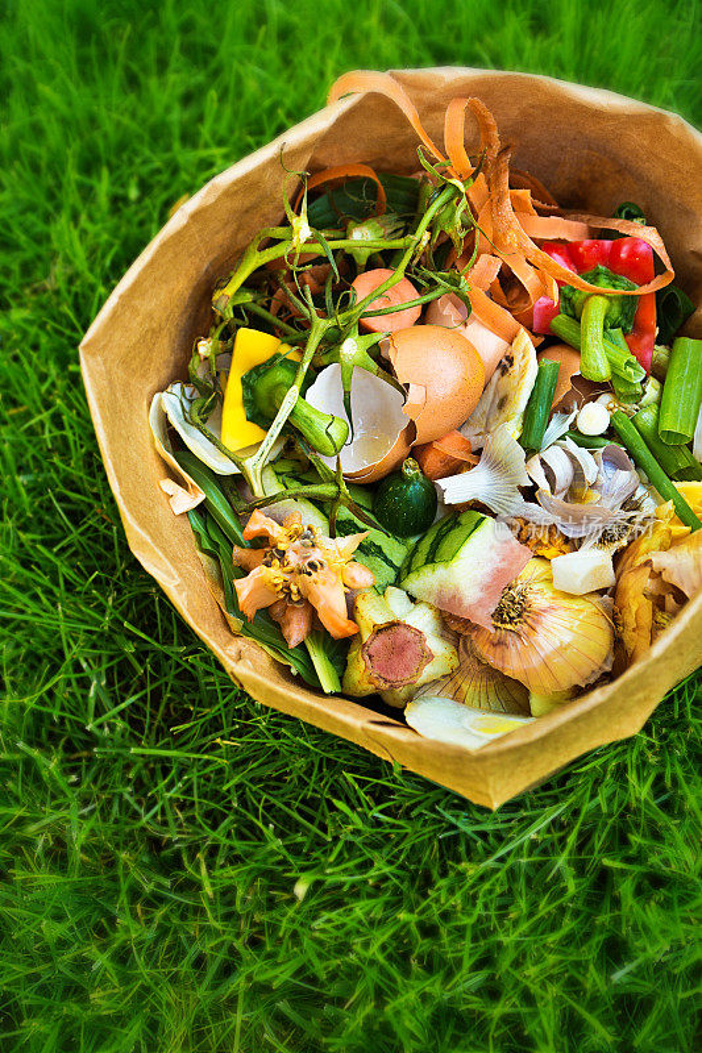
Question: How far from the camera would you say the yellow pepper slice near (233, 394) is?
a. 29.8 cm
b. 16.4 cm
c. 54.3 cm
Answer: c.

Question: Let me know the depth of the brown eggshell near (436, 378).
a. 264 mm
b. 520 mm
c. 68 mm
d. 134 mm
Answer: b.

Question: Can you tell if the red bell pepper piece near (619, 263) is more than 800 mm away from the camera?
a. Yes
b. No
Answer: b.

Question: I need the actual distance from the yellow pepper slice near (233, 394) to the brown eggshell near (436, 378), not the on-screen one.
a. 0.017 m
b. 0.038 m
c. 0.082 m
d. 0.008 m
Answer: c.

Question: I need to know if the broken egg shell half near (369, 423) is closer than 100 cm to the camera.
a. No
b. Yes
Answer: b.

